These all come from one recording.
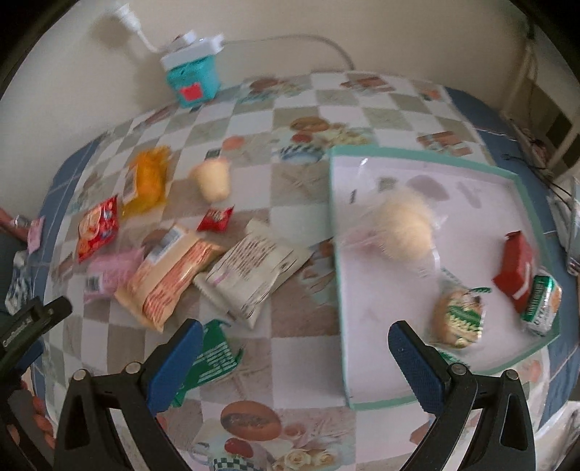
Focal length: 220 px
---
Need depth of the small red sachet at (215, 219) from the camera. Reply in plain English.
That's 198mm.

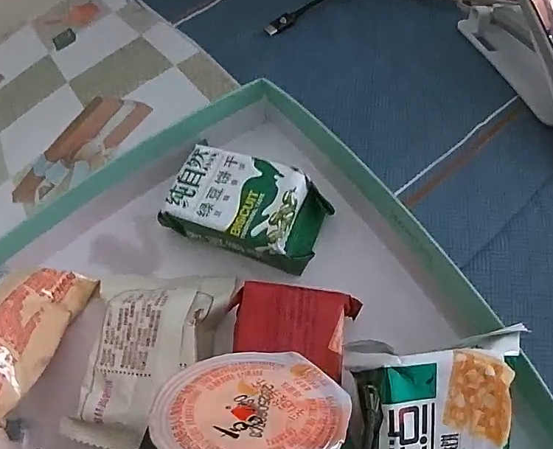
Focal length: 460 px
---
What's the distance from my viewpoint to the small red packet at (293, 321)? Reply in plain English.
Roughly 164mm from the viewpoint.

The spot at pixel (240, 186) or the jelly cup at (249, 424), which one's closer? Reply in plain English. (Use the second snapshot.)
That's the jelly cup at (249, 424).

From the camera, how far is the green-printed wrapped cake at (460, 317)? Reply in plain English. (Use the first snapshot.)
Depth: 139mm.

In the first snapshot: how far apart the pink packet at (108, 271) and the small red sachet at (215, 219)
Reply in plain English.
The distance is about 128mm.

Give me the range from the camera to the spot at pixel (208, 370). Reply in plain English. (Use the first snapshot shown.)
Approximately 141mm.

